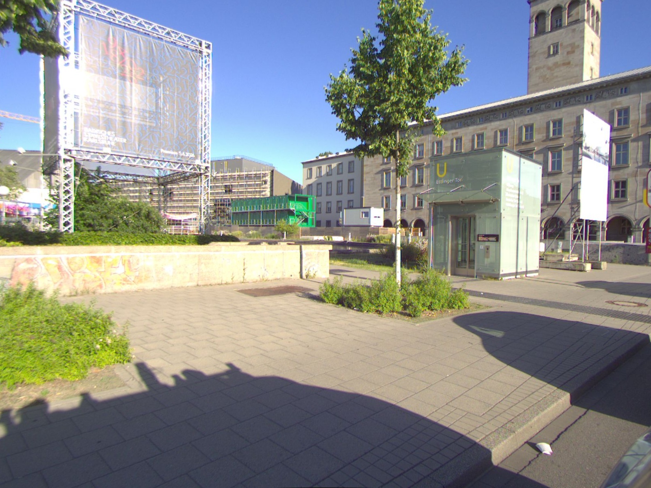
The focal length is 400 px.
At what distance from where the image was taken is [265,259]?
10688 mm

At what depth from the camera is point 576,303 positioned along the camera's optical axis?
855 centimetres

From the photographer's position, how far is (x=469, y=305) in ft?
26.8

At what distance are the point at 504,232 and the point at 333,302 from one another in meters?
7.89

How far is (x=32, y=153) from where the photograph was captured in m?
13.2

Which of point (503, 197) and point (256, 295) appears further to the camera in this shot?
point (503, 197)

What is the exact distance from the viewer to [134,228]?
584 inches

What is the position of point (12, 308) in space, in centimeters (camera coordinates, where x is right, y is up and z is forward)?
(-352, -70, 455)

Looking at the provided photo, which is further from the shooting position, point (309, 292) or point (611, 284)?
point (611, 284)

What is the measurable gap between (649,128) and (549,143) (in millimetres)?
10571

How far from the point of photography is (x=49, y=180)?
17130 mm

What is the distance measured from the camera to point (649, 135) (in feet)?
150

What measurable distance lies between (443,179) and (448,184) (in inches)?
11.1

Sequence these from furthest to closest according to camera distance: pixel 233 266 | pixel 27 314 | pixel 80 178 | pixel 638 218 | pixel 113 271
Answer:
1. pixel 638 218
2. pixel 80 178
3. pixel 233 266
4. pixel 113 271
5. pixel 27 314

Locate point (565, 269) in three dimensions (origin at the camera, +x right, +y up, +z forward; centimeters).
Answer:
(1047, -104, 1762)

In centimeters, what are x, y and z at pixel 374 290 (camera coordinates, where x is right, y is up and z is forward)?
(89, -82, 739)

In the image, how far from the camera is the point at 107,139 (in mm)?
14018

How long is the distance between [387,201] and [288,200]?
62.0 feet

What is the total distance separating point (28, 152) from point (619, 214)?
56.8m

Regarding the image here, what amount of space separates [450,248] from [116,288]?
35.7ft

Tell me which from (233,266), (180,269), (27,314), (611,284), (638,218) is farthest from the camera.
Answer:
(638,218)

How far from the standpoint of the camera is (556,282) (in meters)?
12.4

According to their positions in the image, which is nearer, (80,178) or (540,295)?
(540,295)
